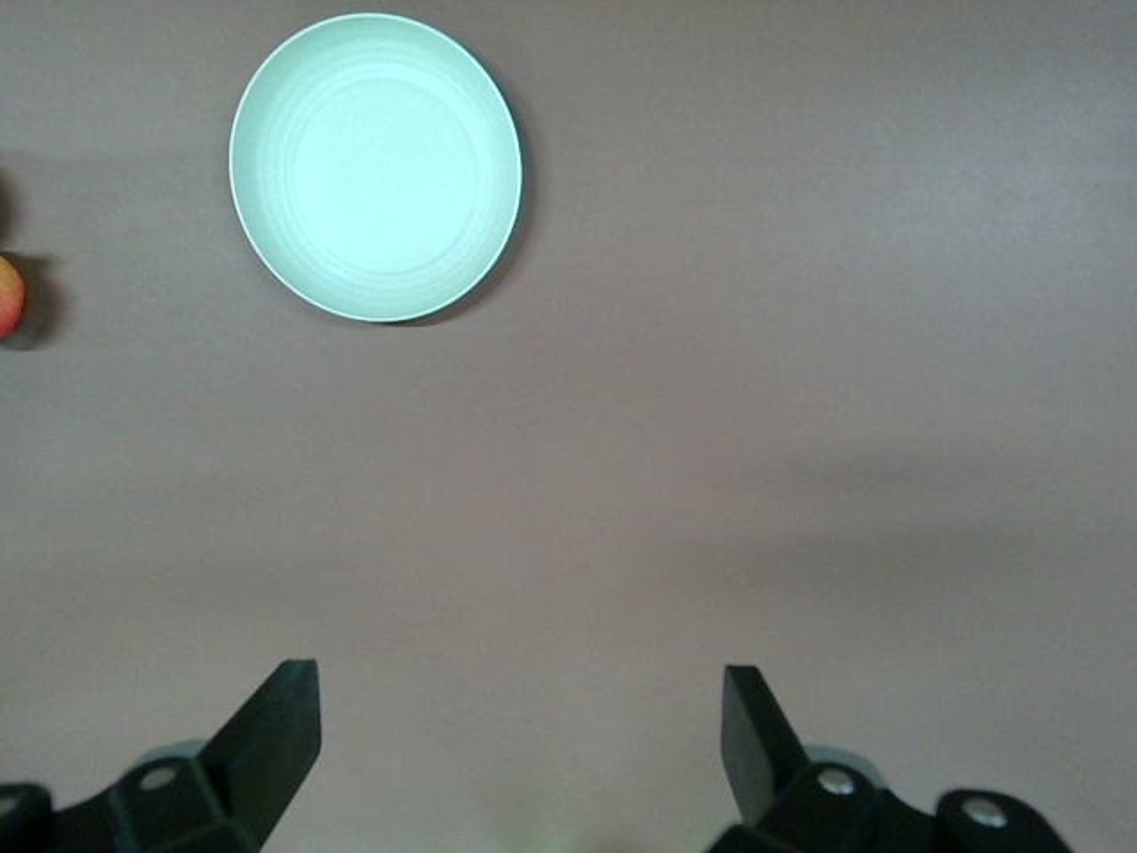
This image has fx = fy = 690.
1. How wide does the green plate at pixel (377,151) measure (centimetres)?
22 centimetres.
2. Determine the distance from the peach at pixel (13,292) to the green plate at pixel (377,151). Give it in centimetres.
31 centimetres.
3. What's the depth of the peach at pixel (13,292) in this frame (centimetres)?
54 centimetres.
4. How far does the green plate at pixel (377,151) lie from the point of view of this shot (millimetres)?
545 millimetres.
